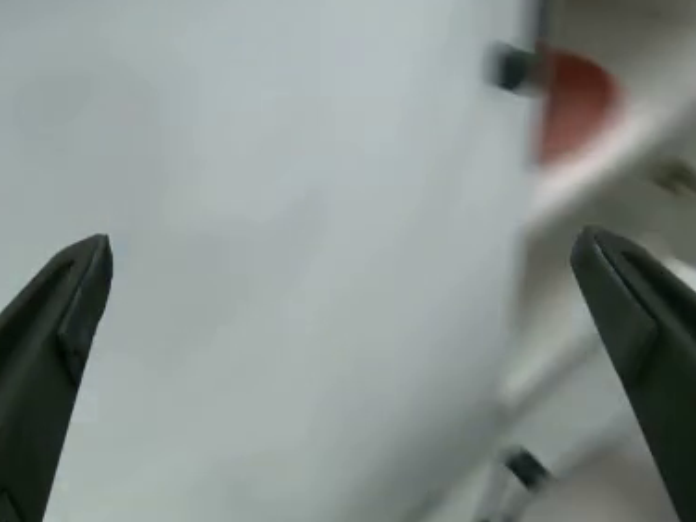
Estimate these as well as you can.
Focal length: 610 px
1. In this picture, how far from the camera is pixel <100, 210>?
[A] 41cm
[B] 29cm
[C] 20cm
C
2. In this picture, how far from the camera is pixel <311, 326>?
[A] 32cm
[B] 53cm
[C] 149cm
[D] 89cm
A
3. In this picture, how far from the camera is pixel <495, 417>?
[A] 33cm
[B] 63cm
B
4. In this picture, how far from the camera is pixel <310, 139>?
[A] 5cm
[B] 8cm
[C] 14cm
[D] 25cm
D
5. In this picture, how far from the camera is pixel <545, 273>?
[A] 56cm
[B] 81cm
B
